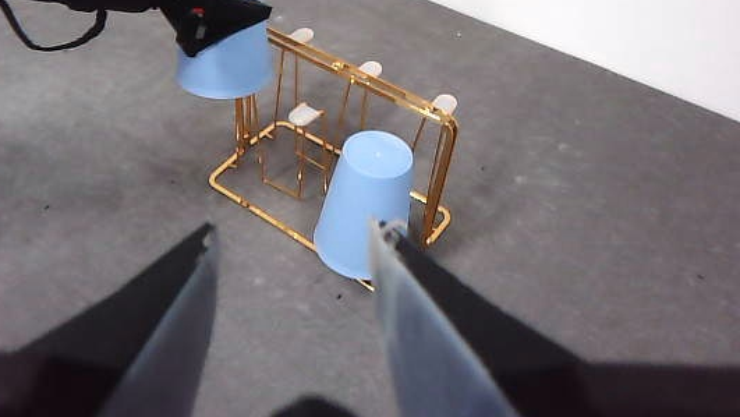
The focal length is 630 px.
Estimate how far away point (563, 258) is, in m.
0.60
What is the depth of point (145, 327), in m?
0.09
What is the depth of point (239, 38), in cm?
50.3
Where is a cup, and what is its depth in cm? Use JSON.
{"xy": [370, 187], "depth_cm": 47.7}
